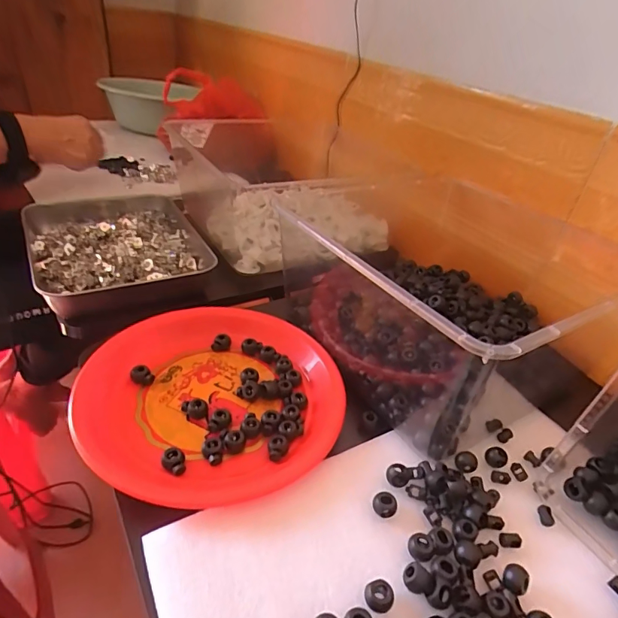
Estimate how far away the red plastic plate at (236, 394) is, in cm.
39.2
